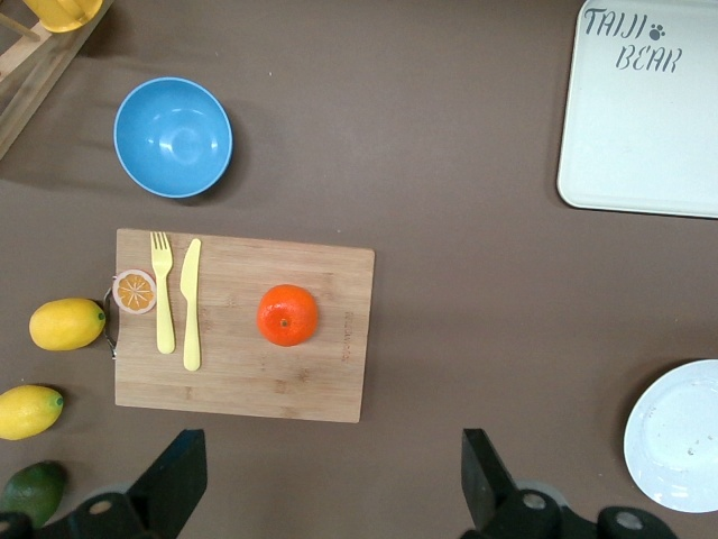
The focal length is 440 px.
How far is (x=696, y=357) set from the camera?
606 mm

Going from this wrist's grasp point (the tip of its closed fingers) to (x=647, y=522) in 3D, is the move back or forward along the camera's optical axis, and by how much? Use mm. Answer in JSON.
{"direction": "back", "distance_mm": 71}

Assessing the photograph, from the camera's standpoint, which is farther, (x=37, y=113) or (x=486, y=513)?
(x=37, y=113)

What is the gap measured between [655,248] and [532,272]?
17.2cm

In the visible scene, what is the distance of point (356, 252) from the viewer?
0.563 metres

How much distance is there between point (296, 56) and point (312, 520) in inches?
24.84

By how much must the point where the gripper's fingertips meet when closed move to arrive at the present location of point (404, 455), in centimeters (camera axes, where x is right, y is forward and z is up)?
(6.9, 44.7, -19.3)

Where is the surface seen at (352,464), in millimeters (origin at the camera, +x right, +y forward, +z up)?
(-14, 611, -268)

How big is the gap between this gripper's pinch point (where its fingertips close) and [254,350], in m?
0.435

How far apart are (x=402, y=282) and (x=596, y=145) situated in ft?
1.018

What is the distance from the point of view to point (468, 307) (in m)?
0.588

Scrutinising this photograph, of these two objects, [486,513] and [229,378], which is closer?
[486,513]

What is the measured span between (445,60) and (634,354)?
1.557 feet

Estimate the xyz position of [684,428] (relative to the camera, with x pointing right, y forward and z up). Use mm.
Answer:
(459, 614, -219)

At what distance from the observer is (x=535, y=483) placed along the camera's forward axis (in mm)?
609

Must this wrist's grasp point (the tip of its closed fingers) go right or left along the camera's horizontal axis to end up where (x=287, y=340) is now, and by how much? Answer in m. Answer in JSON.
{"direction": "left", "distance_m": 0.079}

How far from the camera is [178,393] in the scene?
581mm

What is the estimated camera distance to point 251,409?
587 millimetres

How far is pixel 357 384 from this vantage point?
586mm

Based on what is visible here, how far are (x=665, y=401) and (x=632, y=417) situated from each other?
5.7 centimetres

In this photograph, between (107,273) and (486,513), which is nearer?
(486,513)

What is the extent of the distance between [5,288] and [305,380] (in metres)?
0.414

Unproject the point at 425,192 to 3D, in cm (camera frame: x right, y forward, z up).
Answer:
(8.2, 56.7, 10.7)

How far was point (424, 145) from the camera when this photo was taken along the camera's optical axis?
1.836 feet

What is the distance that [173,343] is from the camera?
1.863 feet
